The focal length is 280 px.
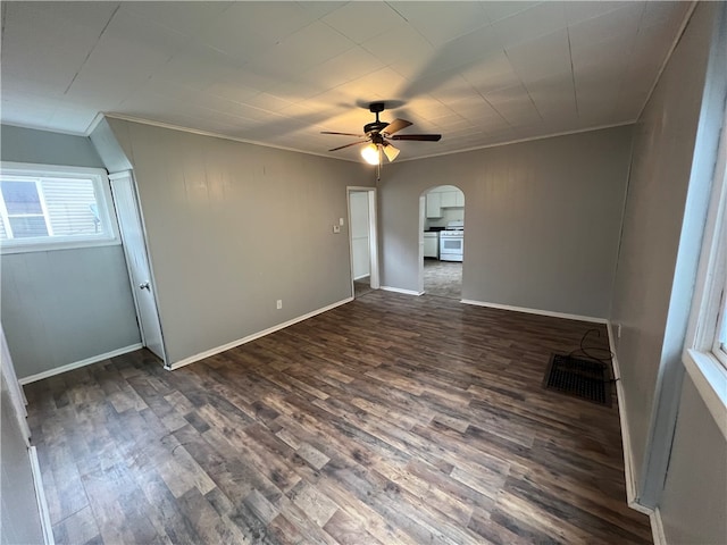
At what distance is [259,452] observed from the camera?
79.0 inches

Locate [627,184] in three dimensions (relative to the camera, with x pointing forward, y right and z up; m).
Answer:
(3.42, 3.20, 1.07)

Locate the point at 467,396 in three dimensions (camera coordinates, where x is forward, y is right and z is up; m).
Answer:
(2.52, 0.93, -1.11)

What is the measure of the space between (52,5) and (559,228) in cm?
502

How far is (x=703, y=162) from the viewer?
1.20m

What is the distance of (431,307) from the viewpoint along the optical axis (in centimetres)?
490

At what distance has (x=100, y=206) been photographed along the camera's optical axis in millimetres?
3344

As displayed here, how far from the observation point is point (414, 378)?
2832 millimetres

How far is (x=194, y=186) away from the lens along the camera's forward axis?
3172 mm

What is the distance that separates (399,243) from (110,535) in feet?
16.5

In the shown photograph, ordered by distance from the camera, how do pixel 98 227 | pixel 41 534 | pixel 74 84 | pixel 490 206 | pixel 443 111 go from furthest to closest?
pixel 490 206 > pixel 98 227 > pixel 443 111 > pixel 74 84 > pixel 41 534

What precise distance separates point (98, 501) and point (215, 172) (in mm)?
3032

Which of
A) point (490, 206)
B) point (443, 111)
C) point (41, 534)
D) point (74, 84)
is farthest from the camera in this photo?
point (490, 206)

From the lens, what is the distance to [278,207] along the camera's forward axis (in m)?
4.02

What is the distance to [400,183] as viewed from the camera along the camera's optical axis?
212 inches

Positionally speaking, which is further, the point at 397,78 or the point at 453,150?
the point at 453,150

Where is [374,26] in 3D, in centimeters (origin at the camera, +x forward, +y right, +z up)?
(147, 6, 128)

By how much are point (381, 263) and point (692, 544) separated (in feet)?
16.8

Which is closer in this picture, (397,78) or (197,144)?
(397,78)

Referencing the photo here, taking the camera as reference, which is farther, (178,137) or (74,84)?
(178,137)

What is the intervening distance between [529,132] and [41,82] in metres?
4.73

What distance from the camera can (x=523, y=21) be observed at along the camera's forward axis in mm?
1463

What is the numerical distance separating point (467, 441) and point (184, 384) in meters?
2.70
